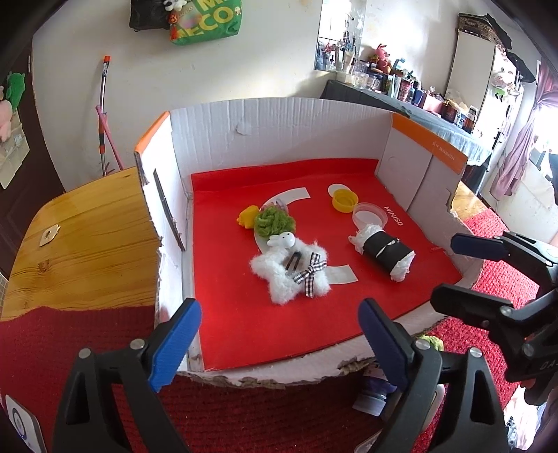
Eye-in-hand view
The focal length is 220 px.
the point at (114, 247) further than 20 inches from cam
Answer yes or no. Answer: No
the point at (233, 223) further than 4 inches from cam
Answer yes or no. Answer: Yes
the point at (263, 225) further than 10 inches from cam
Answer yes or no. Answer: No
the point at (368, 246) further than 10 inches from cam
Answer yes or no. Answer: No
